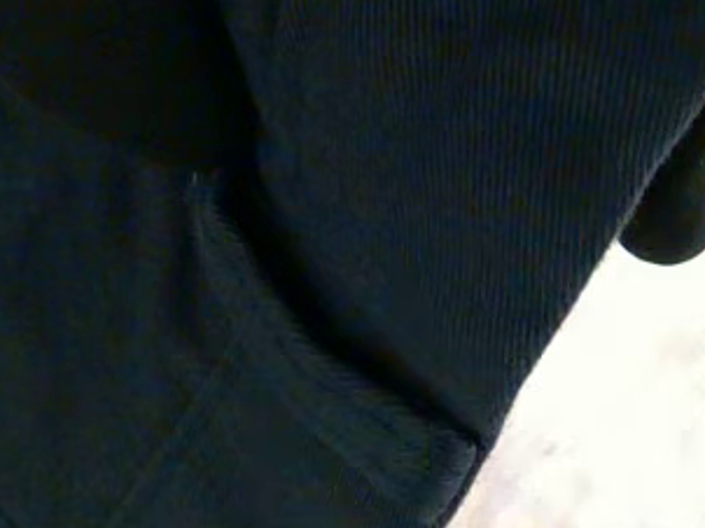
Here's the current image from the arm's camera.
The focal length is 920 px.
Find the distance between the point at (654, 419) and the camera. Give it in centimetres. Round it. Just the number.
60
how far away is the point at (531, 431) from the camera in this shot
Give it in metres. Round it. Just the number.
0.57
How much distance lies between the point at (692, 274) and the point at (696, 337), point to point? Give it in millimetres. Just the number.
51
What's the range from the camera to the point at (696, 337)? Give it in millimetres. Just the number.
635
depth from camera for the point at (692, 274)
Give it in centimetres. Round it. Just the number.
66
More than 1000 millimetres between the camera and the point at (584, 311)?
nope
